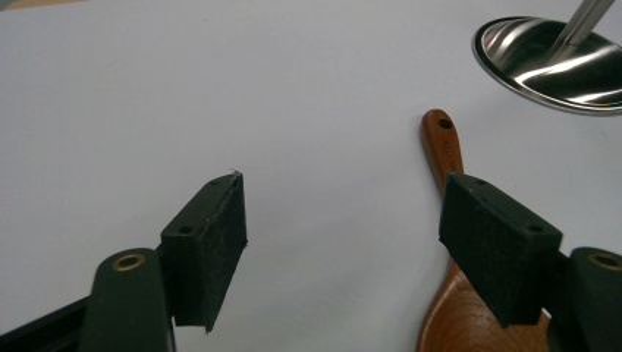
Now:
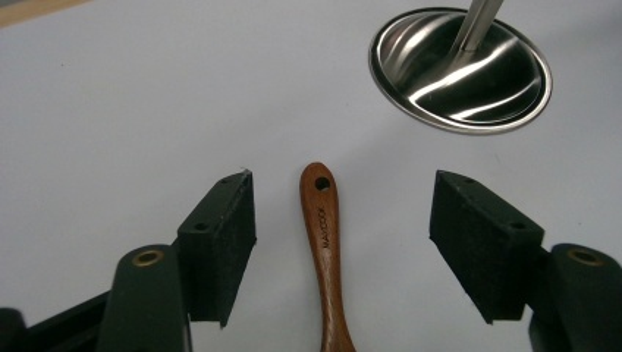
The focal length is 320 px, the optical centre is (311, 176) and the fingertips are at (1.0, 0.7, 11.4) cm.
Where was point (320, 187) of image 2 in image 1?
[446, 126]
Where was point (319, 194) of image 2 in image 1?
[444, 131]
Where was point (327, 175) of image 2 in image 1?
[448, 119]
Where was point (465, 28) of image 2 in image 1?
[571, 26]
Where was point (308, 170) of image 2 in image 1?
[432, 113]
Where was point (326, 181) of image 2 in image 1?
[449, 123]
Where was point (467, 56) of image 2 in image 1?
[571, 49]
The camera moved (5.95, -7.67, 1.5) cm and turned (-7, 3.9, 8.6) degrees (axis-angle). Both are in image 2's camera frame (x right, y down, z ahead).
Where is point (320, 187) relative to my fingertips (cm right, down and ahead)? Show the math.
In image 1: (446, 126)
Lens distortion: small
Corrected for the turn = (446, 126) rotated by (7, -3.9, -8.6) degrees = (413, 69)
Disparity in y = 69 − 187 = -118 px
Pixels from centre = 69 − 176 = -107 px
Depth = (focal length × move down − pixels from centre × move ahead) / disparity = (320 × (-7.67) − (-107) × 1.5) / (-118) = (-2454.4 − (-160.5)) / (-118) = -2293.9 / (-118) = 19.4 cm
Right of the camera = (x − centre x) × depth / focal length = (320 − 311) × 19.4 / 320 = 0.5 cm
Down from the camera = (y − centre y) × depth / focal length = (187 − 176) × 19.4 / 320 = 0.7 cm
From the fingertips = (right, down, depth) − fingertips = (0.5, 0.7, 19.4) − (1.0, 0.7, 11.4) = (-0.5, 0.0, 8.0) cm
Between the fingers? no
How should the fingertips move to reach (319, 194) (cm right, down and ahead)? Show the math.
In image 1: (444, 131)
Lens distortion: small
Corrected for the turn = (444, 131) rotated by (7, -3.9, -8.6) degrees = (411, 74)
Disparity in y = 74 − 194 = -120 px
Pixels from centre = 74 − 176 = -102 px
Depth = (focal length × move down − pixels from centre × move ahead) / disparity = (320 × (-7.67) − (-102) × 1.5) / (-120) = (-2454.4 − (-153)) / (-120) = -2301.4 / (-120) = 19.2 cm
Right of the camera = (x − centre x) × depth / focal length = (319 − 311) × 19.2 / 320 = 0.5 cm
Down from the camera = (y − centre y) × depth / focal length = (194 − 176) × 19.2 / 320 = 1.1 cm
From the fingertips = (right, down, depth) − fingertips = (0.5, 1.1, 19.2) − (1.0, 0.7, 11.4) = (-0.5, 0.4, 7.8) cm
Between the fingers? no
